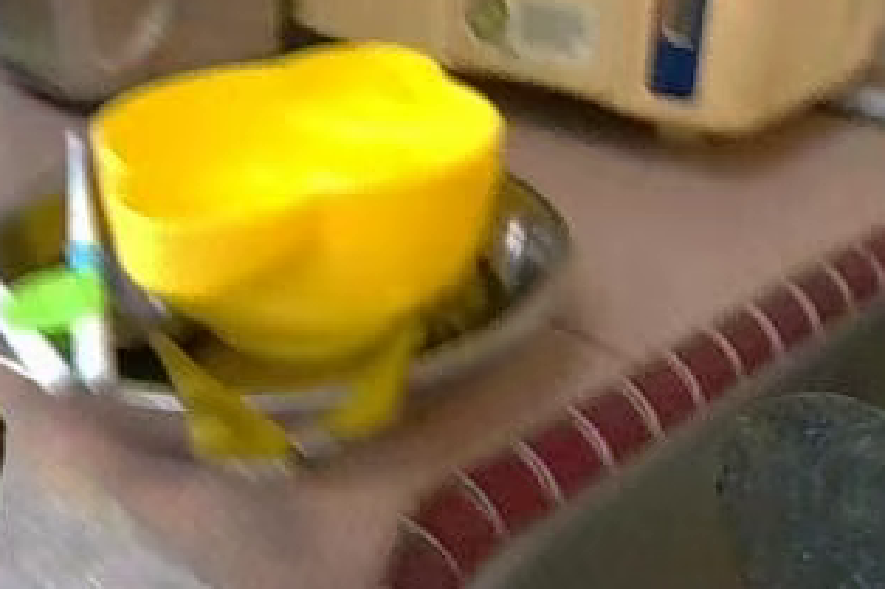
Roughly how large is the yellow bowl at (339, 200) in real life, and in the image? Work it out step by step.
Physical span ≈ 9.4 cm
Edge pixels: (115, 247), (498, 168)
Span in pixels = sqrt((498 - 115)^2 + (247 - 168)^2) = 391 px
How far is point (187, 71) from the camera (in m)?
0.47
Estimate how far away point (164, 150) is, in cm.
31.8
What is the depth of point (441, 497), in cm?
25.1
